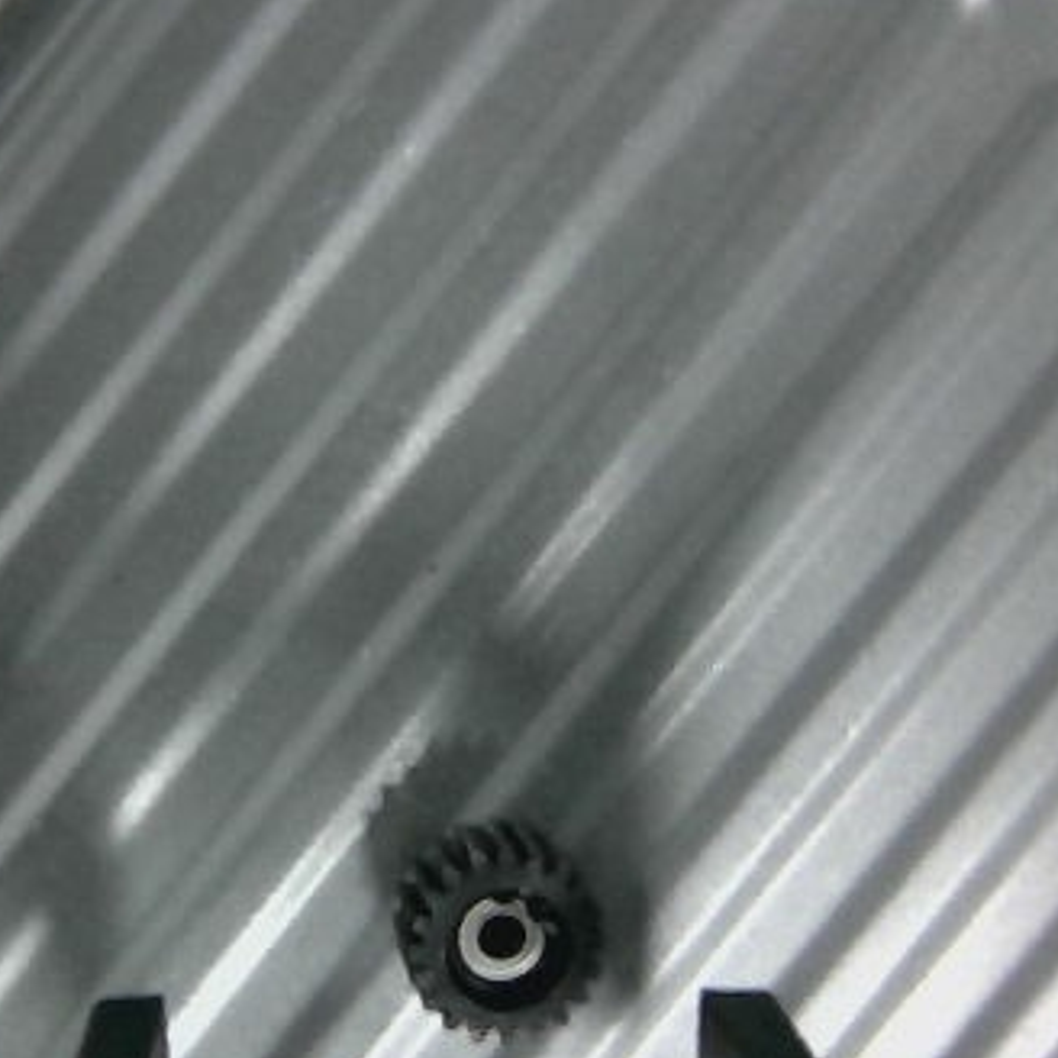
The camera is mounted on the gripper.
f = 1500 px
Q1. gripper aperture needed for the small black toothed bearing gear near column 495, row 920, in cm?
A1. Around 2.1 centimeters across.

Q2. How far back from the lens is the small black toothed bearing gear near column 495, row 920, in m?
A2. Around 0.160 meters.

